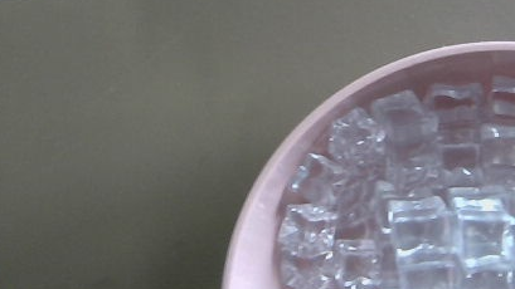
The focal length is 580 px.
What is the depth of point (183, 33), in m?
0.322
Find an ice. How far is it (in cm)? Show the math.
Position in the image: (306, 235)
Edge pixels: (280, 227), (334, 235)
Span in the image = √((334 - 280)² + (235 - 227)²) = 55 px
Actual span ≈ 2.5 cm
Distance = focal length · actual span / span in the image = 580 · 2.5 / 55 = 26.4 cm
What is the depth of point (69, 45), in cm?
32.9
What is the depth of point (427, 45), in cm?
30.9
